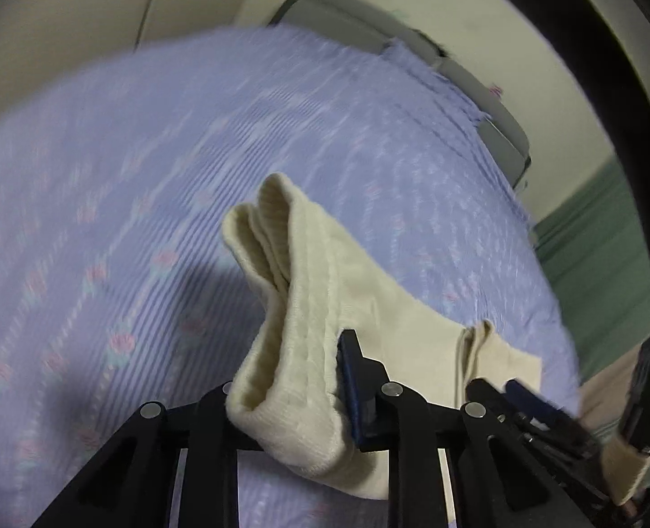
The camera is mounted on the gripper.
Query: The bedspread at 135,185 — depth? In cm, please. A rough figure will do. Tell me briefly. Don't guess: give skip if it isn't shown.
Result: Around 20 cm.
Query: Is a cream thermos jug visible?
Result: no
